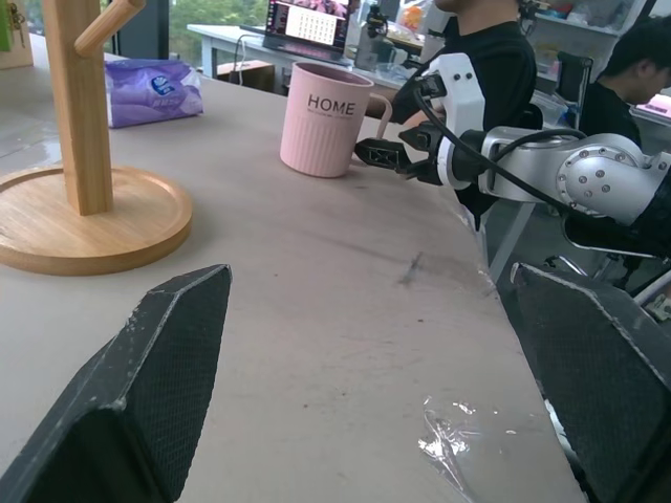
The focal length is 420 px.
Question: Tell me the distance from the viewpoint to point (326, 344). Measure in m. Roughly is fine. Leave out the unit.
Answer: 0.22

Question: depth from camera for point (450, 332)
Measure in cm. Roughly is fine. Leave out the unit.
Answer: 26

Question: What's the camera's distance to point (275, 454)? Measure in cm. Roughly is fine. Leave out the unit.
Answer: 17

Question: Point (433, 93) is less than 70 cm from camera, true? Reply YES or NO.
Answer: YES

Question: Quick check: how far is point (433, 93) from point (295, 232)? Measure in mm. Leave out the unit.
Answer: 170

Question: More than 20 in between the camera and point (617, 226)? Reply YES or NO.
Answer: NO

